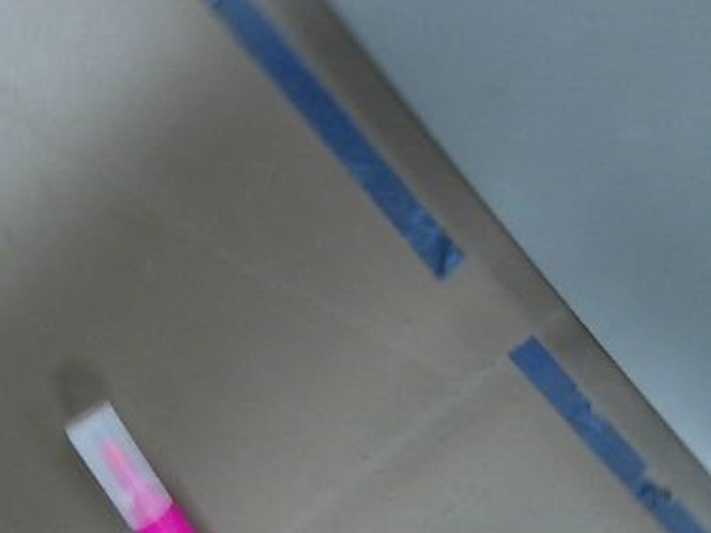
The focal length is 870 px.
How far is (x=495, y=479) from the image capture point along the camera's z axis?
11.78 inches

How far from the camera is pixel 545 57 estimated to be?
26.4 centimetres

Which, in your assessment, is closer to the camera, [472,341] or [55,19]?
[55,19]

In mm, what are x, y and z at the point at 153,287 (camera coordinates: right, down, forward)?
(-64, 7, 276)

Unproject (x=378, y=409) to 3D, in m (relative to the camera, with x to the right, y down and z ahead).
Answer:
(0.007, 0.048, 0.290)

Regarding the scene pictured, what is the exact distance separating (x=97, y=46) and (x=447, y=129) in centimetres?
10.8

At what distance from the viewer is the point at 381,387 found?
0.289 meters

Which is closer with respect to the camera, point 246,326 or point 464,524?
point 246,326

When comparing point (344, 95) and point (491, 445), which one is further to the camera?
point (491, 445)

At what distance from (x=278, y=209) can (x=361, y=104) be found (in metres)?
0.041

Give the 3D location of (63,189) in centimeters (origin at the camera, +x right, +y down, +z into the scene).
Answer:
(-9.1, -2.4, 26.7)

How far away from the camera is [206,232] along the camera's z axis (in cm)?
27.4

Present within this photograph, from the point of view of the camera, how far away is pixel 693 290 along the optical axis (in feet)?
0.928

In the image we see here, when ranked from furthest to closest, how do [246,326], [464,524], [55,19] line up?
1. [464,524]
2. [246,326]
3. [55,19]

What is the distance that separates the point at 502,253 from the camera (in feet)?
0.928

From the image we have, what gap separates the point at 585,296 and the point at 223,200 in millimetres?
117

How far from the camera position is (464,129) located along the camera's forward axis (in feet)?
0.873

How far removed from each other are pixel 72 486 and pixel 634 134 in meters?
0.212

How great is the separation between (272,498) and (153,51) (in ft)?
0.493

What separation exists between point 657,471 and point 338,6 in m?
0.187

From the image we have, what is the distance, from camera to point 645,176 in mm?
274

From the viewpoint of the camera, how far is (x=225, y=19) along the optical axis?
0.262m

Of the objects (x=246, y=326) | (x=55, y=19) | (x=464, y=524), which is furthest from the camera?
(x=464, y=524)
